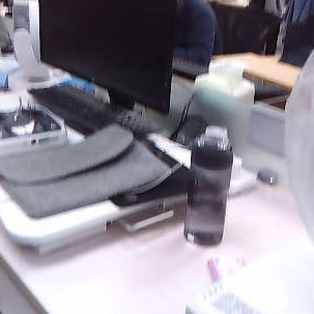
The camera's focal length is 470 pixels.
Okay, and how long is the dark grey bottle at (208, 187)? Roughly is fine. roughly 207 millimeters
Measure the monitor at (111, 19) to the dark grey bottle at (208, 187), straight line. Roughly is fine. roughly 503 millimeters
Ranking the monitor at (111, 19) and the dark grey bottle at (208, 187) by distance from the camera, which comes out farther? the monitor
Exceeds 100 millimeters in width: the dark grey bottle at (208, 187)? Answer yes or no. no
